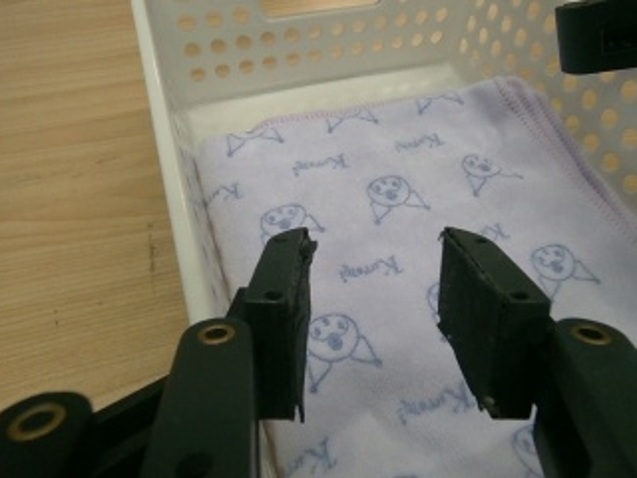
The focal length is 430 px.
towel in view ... 1
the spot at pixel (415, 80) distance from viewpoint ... 29.8 centimetres
